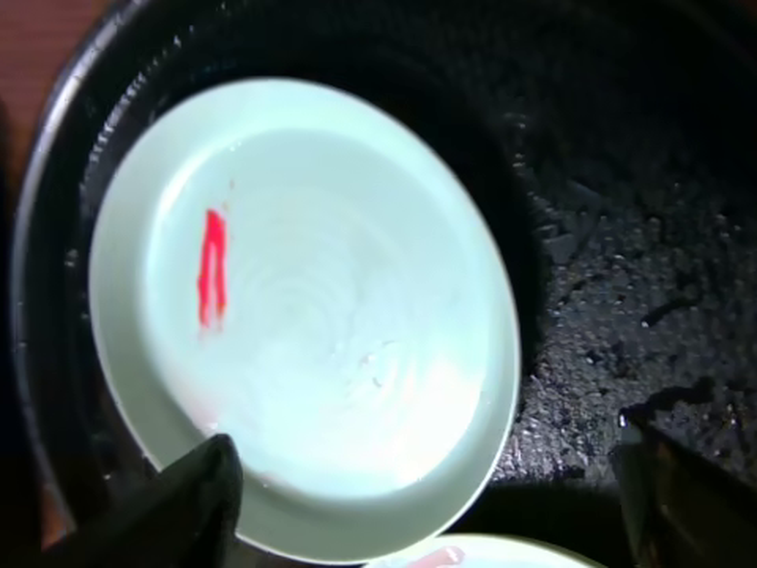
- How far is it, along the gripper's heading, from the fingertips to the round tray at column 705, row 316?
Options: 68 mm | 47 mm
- 68 mm
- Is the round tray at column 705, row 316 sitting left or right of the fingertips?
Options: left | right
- right
